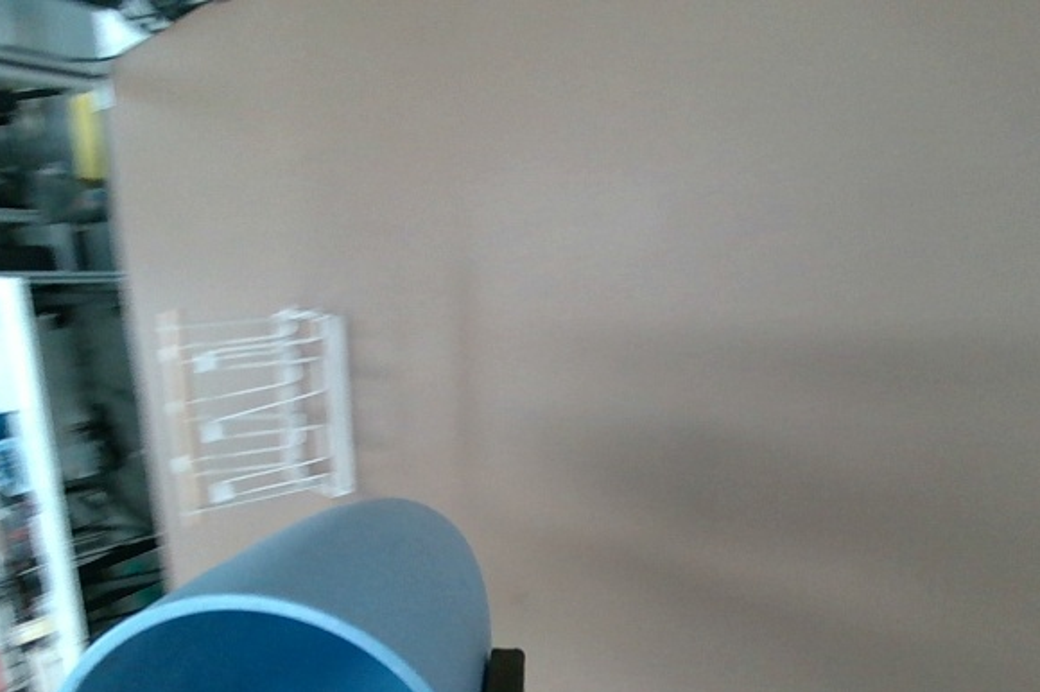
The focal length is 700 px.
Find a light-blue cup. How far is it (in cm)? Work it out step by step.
Pixel: (346, 626)
Endpoints: (74, 671), (481, 680)
Apparent size = √((481 − 74)² + (680 − 671)²) = 407 px
True size ≈ 7.3 cm
Depth = focal length × true size ÷ apparent size = 700 × 7.3 ÷ 407 = 12.6 cm
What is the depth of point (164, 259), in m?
1.270
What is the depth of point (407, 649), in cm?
12.4
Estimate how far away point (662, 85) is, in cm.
51.6
